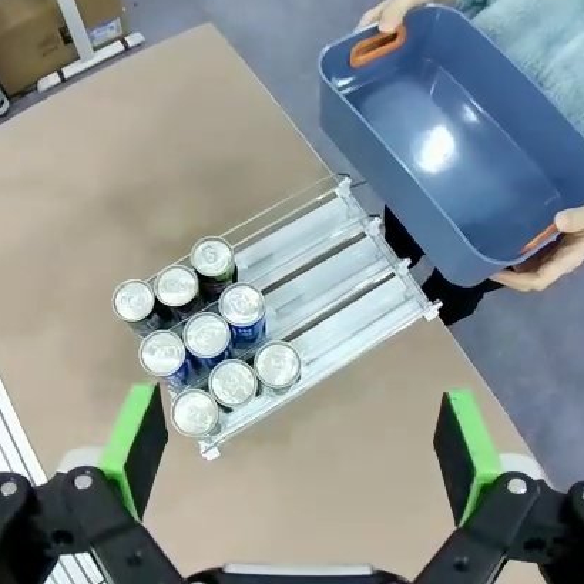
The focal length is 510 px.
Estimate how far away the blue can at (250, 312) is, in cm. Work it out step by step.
True size ≈ 4.5 cm
Edge pixels: (227, 322), (264, 307)
Apparent size = sqrt((264 - 227)^2 + (322 - 307)^2) = 40 px
Depth = focal length * true size / apparent size = 510 * 4.5 / 40 = 57.4 cm
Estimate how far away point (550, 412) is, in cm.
155.9
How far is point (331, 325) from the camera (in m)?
0.71
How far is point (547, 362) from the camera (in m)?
1.62
